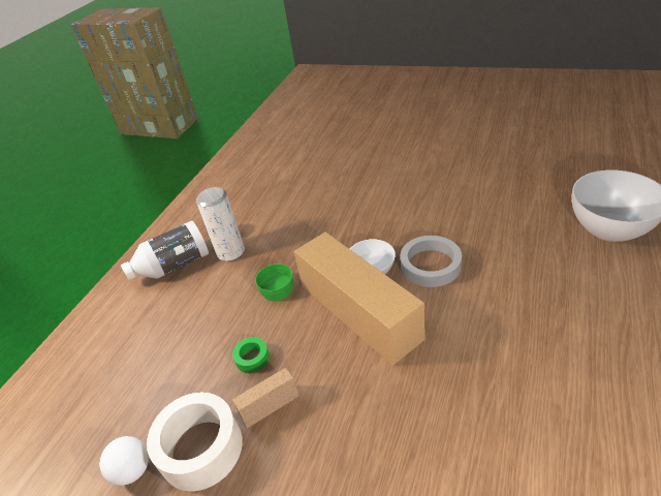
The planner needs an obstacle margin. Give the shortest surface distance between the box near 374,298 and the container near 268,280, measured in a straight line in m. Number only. 0.01
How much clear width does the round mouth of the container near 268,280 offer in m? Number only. 0.06
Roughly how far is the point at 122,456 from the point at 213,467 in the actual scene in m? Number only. 0.11
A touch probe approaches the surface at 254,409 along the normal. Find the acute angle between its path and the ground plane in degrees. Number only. 0
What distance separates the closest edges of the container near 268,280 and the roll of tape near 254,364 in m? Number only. 0.09
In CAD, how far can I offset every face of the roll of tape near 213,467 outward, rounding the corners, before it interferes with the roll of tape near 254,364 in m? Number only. 0.07
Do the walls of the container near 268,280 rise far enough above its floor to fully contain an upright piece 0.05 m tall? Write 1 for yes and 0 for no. 0
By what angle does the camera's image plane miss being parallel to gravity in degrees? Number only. 41
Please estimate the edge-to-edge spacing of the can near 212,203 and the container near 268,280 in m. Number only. 0.09
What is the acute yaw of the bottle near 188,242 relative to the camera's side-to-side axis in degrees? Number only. 32
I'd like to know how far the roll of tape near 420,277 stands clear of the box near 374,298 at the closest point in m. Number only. 0.07
